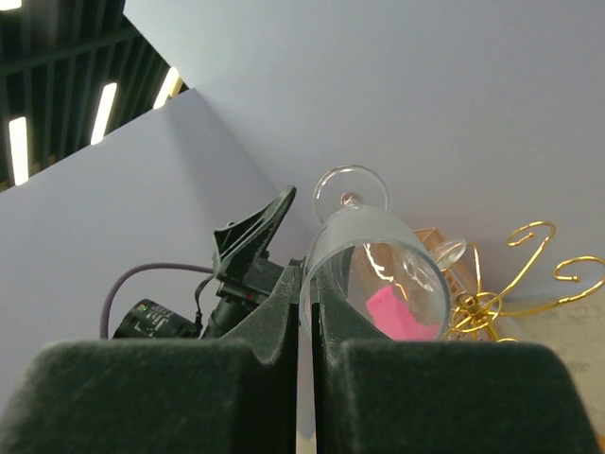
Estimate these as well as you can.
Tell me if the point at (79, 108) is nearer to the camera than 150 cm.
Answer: no
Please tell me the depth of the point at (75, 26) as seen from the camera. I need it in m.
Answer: 2.203 m
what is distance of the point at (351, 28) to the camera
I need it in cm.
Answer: 71.3 cm
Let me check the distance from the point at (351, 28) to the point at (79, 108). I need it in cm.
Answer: 292.6 cm
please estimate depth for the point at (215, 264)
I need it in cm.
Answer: 29.6 cm
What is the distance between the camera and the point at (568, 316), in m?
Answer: 0.704 m
